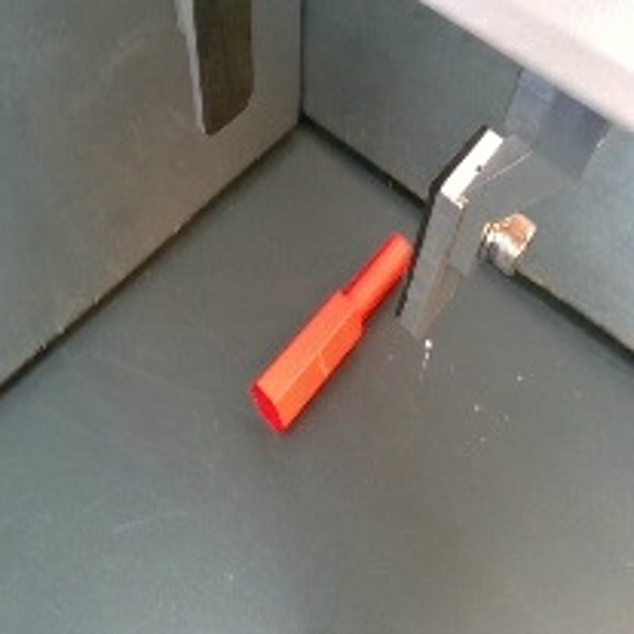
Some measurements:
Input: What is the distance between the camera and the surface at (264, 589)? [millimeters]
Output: The depth is 191 millimeters.
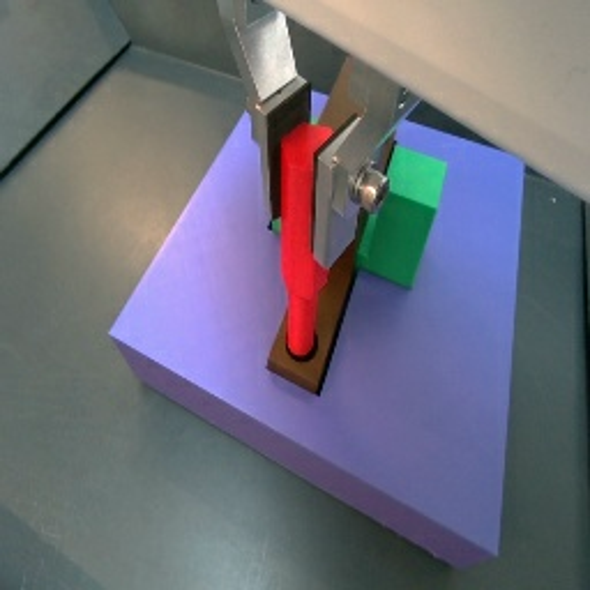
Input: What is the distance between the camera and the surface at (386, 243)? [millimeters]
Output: The depth is 218 millimeters.
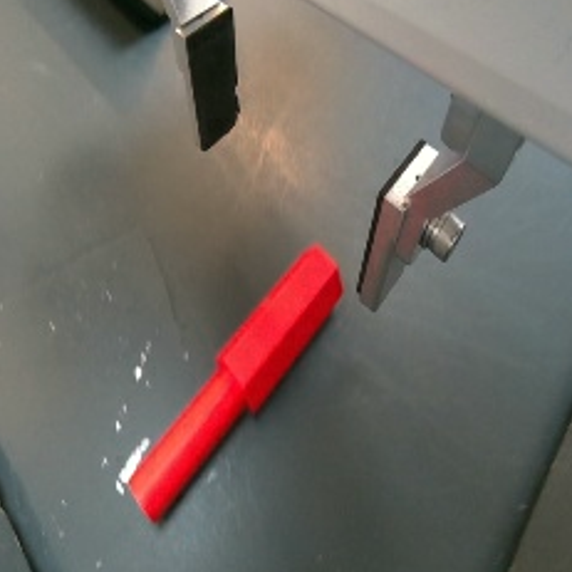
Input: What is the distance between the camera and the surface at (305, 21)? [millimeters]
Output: The depth is 256 millimeters.
